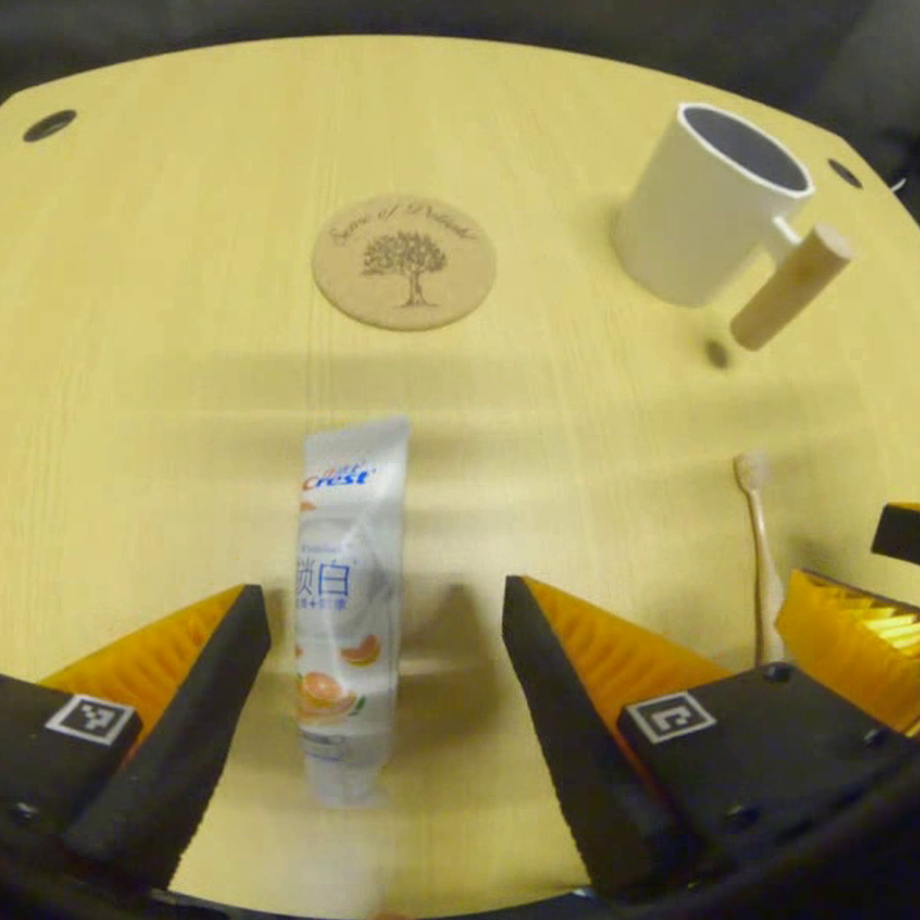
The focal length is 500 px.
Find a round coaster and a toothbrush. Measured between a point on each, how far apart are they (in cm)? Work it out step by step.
Round coaster: pixel (406, 265), depth ≈ 24.0 cm
Toothbrush: pixel (752, 463), depth ≈ 19.6 cm
Gap in the image plane ≈ 20.5 cm
Depth gap = 24.0 - 19.6 = 4.4 cm
Total distance = √(gap in the image plane² + depth gap²) = √(20.5² + 4.4²) = 21.0 cm
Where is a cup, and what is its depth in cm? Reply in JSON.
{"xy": [724, 187], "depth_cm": 16.9}
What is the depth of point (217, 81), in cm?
34.2
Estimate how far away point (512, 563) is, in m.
0.178
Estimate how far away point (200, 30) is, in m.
0.505
